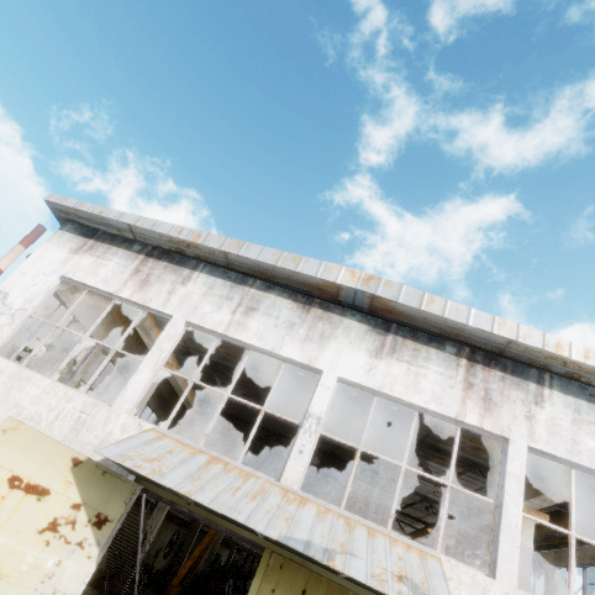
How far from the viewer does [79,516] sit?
22.3 ft

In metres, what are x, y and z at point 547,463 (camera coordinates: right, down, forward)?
(7.91, 5.29, 12.70)

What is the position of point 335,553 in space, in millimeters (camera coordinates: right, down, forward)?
(568, 3922, 5969)

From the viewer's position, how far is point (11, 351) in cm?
1742

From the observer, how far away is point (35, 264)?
11.1 m

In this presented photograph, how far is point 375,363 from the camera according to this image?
9.33 metres

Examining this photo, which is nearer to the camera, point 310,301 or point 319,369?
point 319,369

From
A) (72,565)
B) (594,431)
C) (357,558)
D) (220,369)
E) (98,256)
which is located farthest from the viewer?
(220,369)

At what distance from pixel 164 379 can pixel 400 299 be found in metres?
15.3

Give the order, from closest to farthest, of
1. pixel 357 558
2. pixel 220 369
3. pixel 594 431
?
1. pixel 357 558
2. pixel 594 431
3. pixel 220 369

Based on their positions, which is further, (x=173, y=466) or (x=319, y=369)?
(x=319, y=369)

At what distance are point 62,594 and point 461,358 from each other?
913 cm

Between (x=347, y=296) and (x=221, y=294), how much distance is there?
3326mm

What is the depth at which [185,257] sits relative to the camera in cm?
1127

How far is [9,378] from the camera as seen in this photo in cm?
903

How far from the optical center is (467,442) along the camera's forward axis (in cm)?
1386

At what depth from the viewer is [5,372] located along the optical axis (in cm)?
912

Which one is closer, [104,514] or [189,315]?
[104,514]

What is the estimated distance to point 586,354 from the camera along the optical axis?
28.9 ft

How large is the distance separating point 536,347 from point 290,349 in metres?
5.48

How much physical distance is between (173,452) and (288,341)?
3621 mm

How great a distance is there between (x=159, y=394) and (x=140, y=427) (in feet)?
43.4

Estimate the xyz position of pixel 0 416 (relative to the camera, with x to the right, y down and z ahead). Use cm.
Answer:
(-660, 266, 848)
